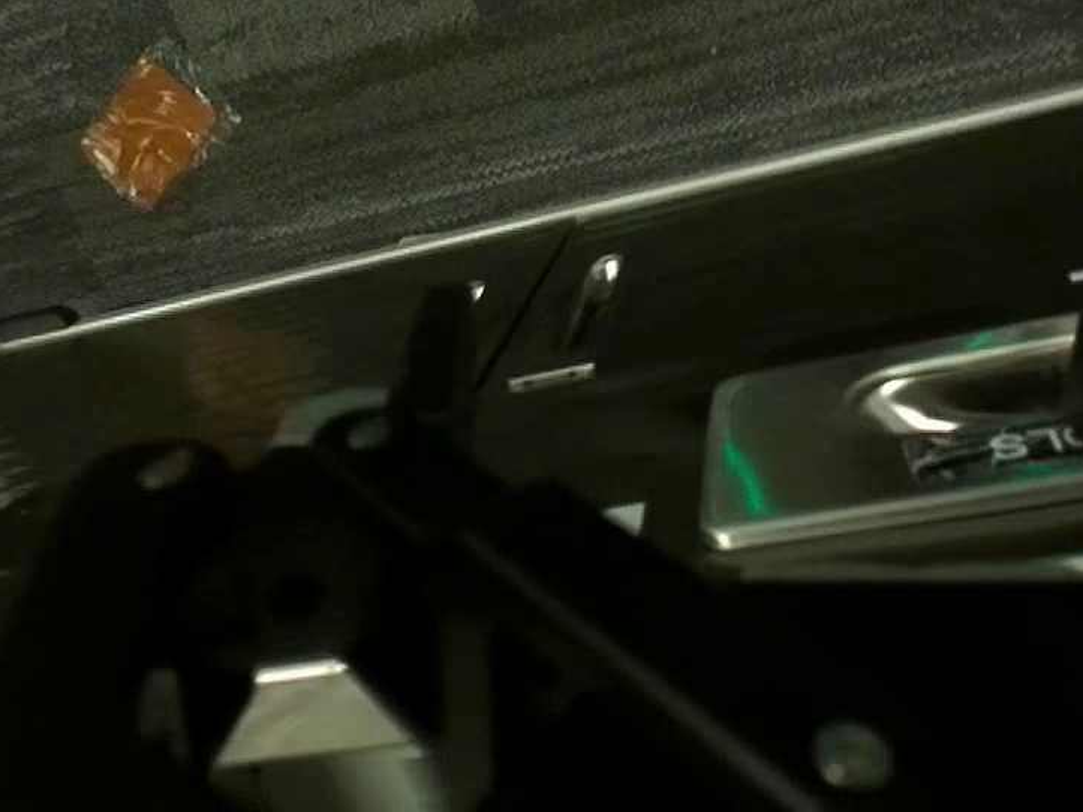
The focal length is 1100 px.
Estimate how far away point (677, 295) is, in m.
0.653
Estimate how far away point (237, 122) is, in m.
1.105
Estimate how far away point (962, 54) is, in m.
0.978
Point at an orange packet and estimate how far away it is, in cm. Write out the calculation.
Pixel: (152, 134)
Edges: (108, 105), (193, 168)
Size in pixels = sqrt((193 - 108)^2 + (168 - 105)^2) = 106 px
Actual size ≈ 10.4 cm
Distance from the camera = focal length * actual size / size in pixels = 1100 * 10.4 / 106 = 107.9 cm
